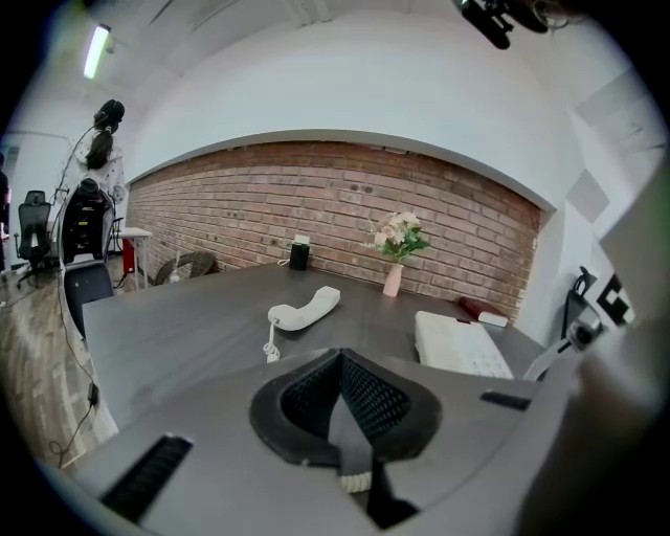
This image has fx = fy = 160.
(1) What distance is pixel (315, 308) from the camera at? No need to be exact.
Solution: 33 cm.
(2) Do you think pixel (378, 190) or pixel (219, 204) is closer to the camera?
Solution: Pixel (378, 190).
(3) Can you tell me whether pixel (236, 262) or pixel (432, 219) is closer to the camera?
Solution: Pixel (432, 219).
(4) which is nearer, pixel (241, 221) or pixel (472, 229)
Solution: Pixel (472, 229).
